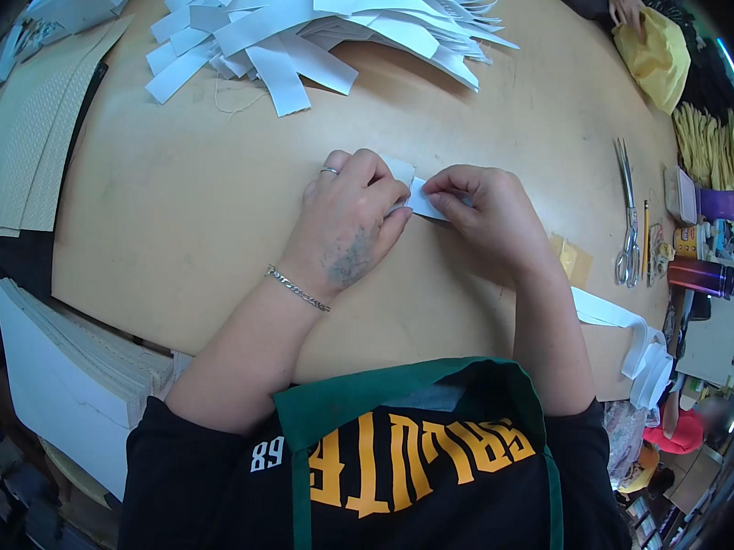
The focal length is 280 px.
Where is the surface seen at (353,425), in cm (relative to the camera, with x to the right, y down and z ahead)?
(-0.9, 10.8, 18.2)

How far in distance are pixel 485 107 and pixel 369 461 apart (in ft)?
1.122

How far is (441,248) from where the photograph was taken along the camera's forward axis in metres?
0.262

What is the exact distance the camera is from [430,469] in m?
0.168

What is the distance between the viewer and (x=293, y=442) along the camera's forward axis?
146mm

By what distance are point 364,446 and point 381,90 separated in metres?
0.300

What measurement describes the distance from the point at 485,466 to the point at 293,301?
7.24 inches

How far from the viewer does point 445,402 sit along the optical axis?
0.274 meters

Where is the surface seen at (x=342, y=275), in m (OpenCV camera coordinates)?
(-0.017, 0.001, 0.196)

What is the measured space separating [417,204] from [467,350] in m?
0.157

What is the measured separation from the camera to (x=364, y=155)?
19.3 cm

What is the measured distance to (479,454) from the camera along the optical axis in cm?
16.2

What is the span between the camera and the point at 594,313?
31.1 cm

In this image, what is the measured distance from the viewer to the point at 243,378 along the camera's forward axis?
7.31 inches

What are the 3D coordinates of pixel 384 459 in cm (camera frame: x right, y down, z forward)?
(1.3, 12.9, 16.8)

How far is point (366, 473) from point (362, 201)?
7.11 inches

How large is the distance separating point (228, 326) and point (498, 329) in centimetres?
26.8

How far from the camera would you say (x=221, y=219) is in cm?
22.0
